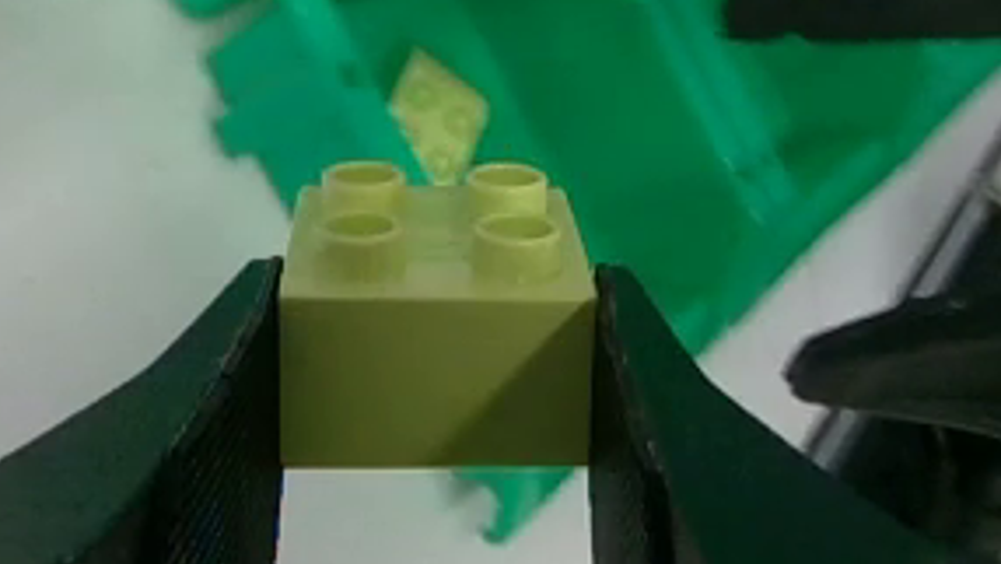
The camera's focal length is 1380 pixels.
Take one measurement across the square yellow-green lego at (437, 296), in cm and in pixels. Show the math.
Physical size ≈ 3.1 cm
Edge pixels: (437, 187), (437, 464)
Size in pixels = 464 − 187 = 277 px
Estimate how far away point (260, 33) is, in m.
0.38
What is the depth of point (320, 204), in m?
0.15
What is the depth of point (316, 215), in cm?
14.6
